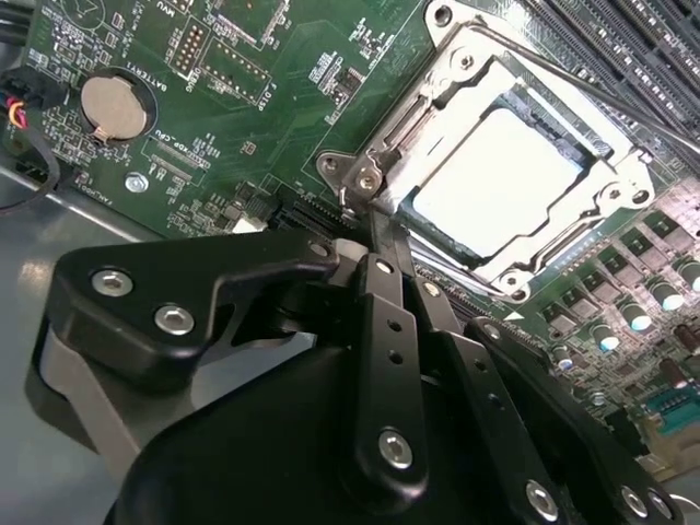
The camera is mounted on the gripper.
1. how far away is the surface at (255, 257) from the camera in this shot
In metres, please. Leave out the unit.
0.099
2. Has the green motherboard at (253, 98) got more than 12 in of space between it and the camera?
no
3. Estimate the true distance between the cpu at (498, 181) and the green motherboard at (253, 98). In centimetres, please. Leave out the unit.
8.4
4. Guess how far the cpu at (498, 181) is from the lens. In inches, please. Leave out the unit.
5.6
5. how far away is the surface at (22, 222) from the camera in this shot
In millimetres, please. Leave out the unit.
154
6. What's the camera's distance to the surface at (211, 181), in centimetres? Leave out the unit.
15.5
